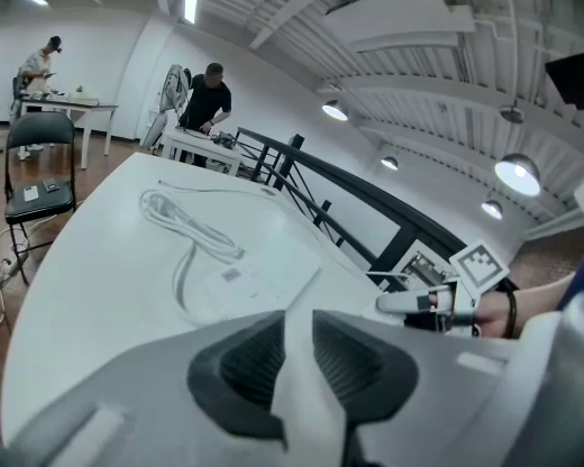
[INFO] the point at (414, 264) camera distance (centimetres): 364.8
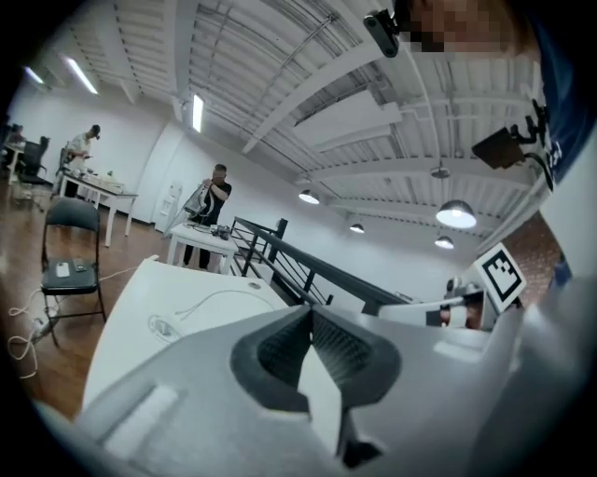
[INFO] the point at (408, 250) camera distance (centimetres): 408.2
